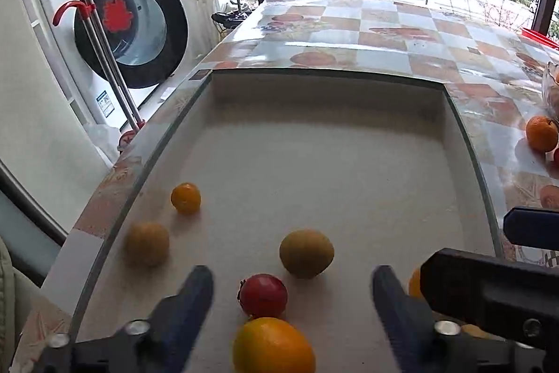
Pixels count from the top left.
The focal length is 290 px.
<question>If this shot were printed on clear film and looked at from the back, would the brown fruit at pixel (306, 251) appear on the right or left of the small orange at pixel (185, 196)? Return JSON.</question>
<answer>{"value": "left"}</answer>
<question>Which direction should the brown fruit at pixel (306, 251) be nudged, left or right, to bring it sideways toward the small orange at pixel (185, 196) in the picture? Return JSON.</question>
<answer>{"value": "left"}</answer>
